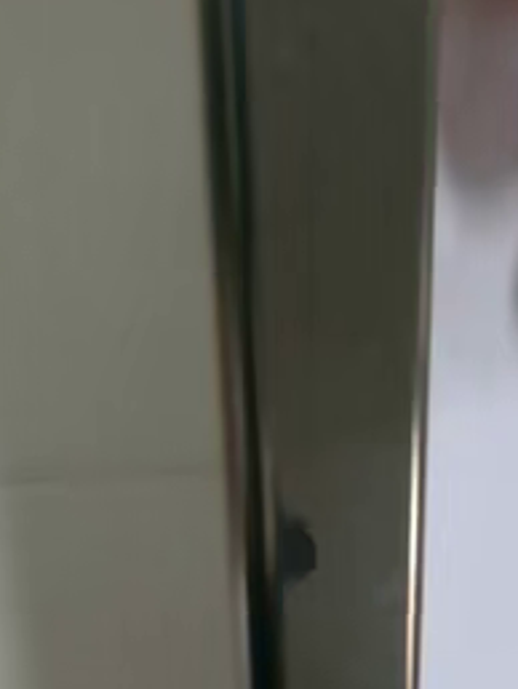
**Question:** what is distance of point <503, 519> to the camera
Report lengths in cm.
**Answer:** About 14.9 cm.

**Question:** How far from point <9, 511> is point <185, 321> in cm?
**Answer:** About 3.2 cm.

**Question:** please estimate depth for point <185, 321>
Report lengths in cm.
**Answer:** About 12.8 cm.

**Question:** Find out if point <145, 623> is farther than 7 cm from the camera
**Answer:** Yes.

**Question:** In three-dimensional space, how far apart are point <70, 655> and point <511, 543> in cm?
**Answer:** About 6.4 cm.

